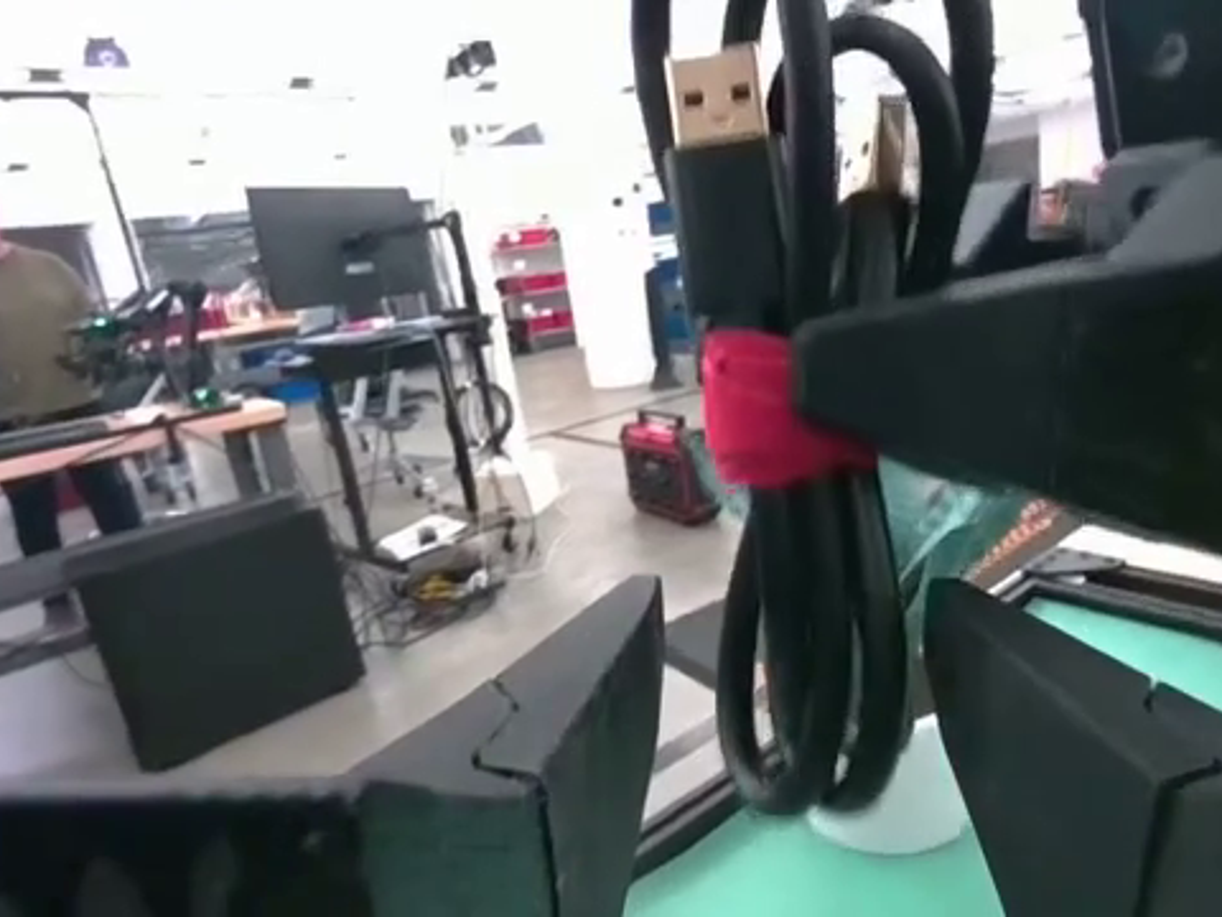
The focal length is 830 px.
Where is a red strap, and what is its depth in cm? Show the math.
Location: (775, 449)
Edge pixels: (778, 337), (794, 482)
Size in pixels = √((794 − 778)² + (482 − 337)²) = 146 px
True size ≈ 1.7 cm
Distance = focal length × true size ÷ size in pixels = 830 × 1.7 ÷ 146 = 9.7 cm
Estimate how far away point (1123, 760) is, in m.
0.063
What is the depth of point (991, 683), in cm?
8.4
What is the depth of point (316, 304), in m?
3.057
